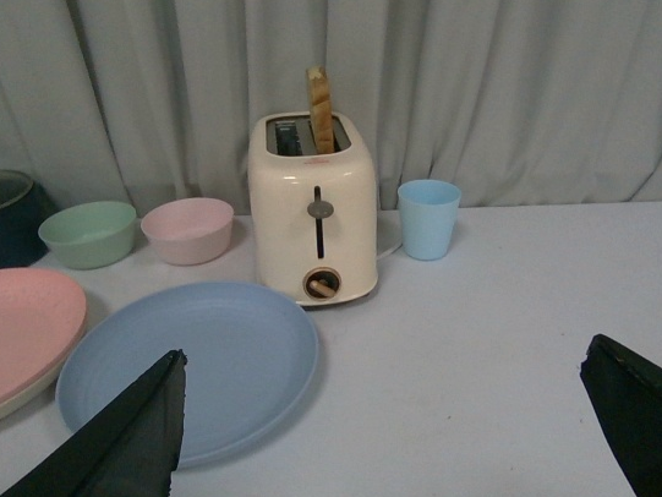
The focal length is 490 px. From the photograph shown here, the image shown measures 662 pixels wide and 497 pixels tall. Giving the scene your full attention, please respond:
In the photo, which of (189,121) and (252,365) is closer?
(252,365)

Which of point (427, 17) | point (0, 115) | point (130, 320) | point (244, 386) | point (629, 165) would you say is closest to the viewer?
point (244, 386)

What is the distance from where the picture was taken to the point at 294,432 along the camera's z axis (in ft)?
1.314

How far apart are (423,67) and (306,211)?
10.35 inches

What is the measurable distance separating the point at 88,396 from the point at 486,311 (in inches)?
15.82

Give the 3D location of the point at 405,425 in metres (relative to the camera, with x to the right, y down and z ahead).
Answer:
(0.062, 0.147, 0.407)

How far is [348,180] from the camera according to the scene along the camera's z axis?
1.540 ft

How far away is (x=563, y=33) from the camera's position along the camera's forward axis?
587 millimetres

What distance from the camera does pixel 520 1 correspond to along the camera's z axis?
0.567 m

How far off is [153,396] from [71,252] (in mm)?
585

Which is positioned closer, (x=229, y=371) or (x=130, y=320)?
(x=229, y=371)

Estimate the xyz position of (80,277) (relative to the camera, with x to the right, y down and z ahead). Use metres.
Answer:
(-0.313, 0.036, 0.601)

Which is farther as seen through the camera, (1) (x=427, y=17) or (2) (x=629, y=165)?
(2) (x=629, y=165)

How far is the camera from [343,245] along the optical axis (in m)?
0.493

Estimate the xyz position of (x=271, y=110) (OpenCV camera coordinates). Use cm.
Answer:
(-7.8, -17.8, 62.7)

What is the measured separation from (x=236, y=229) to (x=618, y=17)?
552 mm

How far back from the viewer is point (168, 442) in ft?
0.293

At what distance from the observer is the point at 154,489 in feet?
0.278

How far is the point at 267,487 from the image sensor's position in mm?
360

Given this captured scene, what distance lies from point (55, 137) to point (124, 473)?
0.680 meters

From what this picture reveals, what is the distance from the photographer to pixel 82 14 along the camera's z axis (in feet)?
1.870

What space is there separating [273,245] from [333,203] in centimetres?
7.7

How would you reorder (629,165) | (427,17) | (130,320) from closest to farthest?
(130,320)
(427,17)
(629,165)
